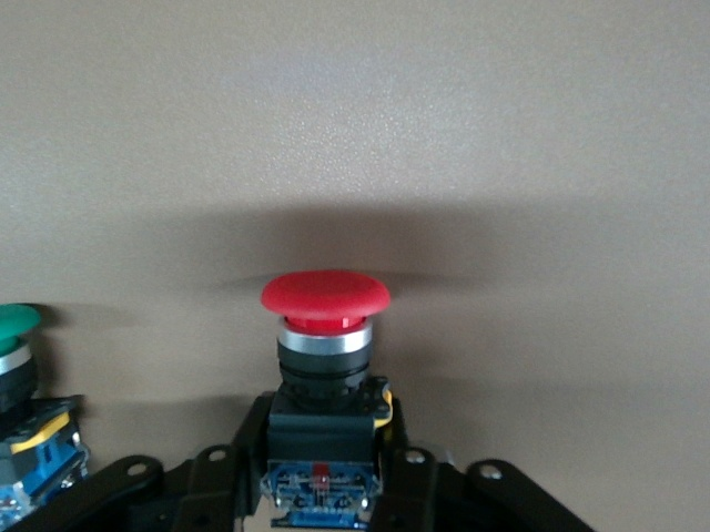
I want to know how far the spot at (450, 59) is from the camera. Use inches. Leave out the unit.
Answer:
5.4
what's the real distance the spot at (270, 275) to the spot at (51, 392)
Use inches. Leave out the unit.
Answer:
3.9
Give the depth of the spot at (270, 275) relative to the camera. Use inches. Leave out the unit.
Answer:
5.9
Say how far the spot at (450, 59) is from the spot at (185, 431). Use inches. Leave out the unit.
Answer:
6.4
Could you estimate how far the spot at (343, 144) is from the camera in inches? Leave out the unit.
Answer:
5.6
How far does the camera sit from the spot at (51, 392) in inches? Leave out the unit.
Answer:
6.4
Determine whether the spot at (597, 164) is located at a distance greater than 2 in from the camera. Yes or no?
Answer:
Yes
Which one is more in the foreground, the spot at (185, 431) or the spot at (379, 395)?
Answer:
spot at (379, 395)
